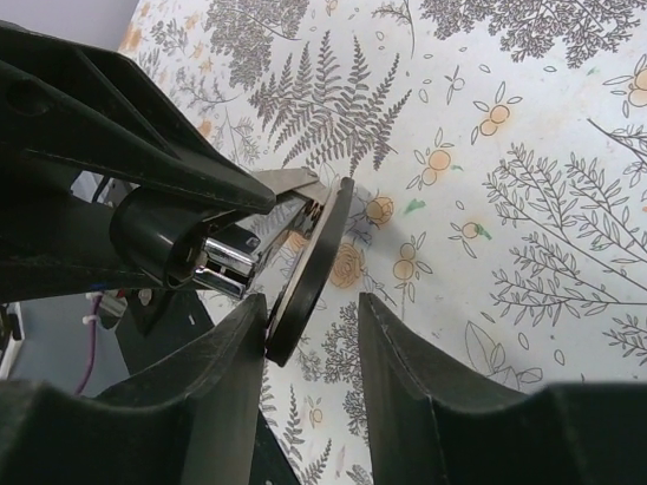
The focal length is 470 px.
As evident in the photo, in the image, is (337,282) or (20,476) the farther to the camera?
(337,282)

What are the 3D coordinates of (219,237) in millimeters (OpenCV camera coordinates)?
(-32, -1, 141)

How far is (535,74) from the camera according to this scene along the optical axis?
0.218 meters

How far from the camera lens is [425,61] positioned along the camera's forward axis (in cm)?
26.2

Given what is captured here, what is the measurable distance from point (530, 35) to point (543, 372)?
0.156m

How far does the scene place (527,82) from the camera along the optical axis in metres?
0.220

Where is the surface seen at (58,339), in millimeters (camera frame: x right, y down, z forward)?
(-341, 124, 586)

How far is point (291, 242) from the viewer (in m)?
0.313

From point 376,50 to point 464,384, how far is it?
0.257 meters

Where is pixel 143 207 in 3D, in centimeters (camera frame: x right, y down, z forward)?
(-5.3, -1.0, 13.5)

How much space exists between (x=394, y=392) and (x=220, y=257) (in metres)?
0.079

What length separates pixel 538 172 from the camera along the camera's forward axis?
0.209 metres

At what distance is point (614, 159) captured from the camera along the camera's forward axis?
189mm

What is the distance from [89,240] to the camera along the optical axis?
153 mm

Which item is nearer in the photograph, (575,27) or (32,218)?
(32,218)

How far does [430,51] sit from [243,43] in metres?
0.196

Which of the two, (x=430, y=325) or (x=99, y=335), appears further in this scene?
(x=99, y=335)

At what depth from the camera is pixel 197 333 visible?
0.374 metres

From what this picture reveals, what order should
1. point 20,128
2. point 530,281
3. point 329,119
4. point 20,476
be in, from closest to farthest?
point 20,476 → point 20,128 → point 530,281 → point 329,119

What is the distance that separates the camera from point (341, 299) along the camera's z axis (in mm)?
275

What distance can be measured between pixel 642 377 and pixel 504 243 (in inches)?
2.93

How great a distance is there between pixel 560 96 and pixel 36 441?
23.1 centimetres

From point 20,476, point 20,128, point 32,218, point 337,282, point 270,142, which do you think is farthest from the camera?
point 270,142
